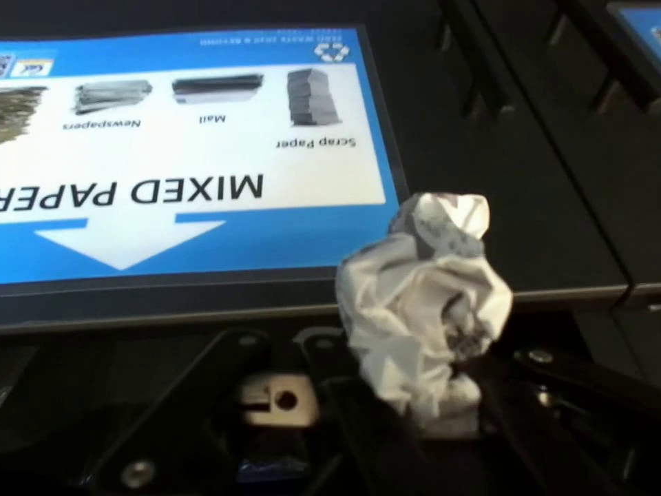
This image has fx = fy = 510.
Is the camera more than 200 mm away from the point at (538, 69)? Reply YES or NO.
YES.
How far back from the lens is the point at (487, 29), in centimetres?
~37.0 cm.
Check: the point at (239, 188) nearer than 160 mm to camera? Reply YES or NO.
NO.
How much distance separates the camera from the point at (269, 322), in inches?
~8.9 in.
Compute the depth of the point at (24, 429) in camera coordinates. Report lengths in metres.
~0.405 m.
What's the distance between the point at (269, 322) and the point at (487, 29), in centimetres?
~27.5 cm.
